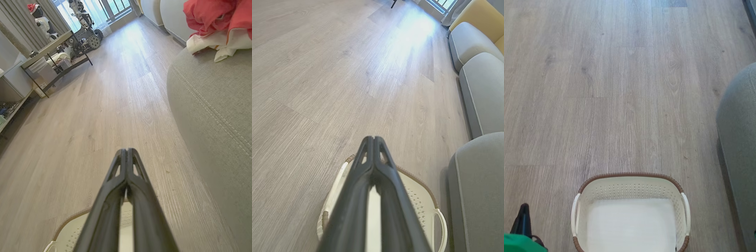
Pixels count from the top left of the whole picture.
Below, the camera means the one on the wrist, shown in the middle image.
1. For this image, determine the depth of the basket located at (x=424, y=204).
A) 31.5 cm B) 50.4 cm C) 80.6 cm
B) 50.4 cm
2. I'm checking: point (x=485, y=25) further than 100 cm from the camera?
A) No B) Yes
B) Yes
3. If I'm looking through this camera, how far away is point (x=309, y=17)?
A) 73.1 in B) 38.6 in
B) 38.6 in
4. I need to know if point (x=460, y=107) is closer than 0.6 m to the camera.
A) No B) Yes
A) No
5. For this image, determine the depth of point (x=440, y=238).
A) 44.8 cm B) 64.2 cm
A) 44.8 cm
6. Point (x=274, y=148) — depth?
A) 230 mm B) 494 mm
B) 494 mm
